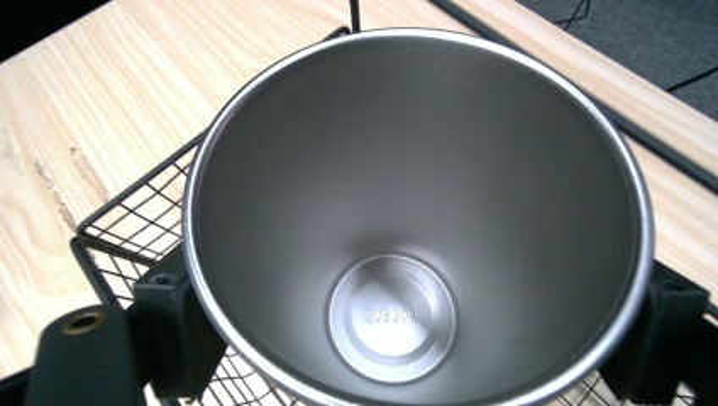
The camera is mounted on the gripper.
> Checking: how far is pixel (578, 36) from my camera right now? Tell me briefly.
Relative to the camera, pixel (578, 36) sits at a depth of 1.061m.
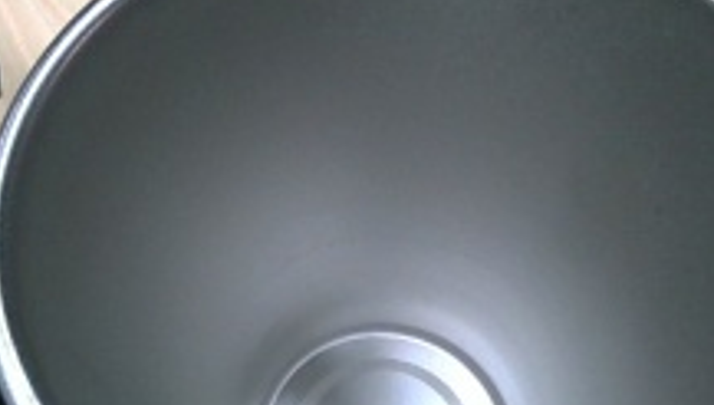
> Checking: how far is pixel (205, 110) from my camera right now? Tell me briefly.
Relative to the camera, pixel (205, 110) sits at a depth of 0.085m.
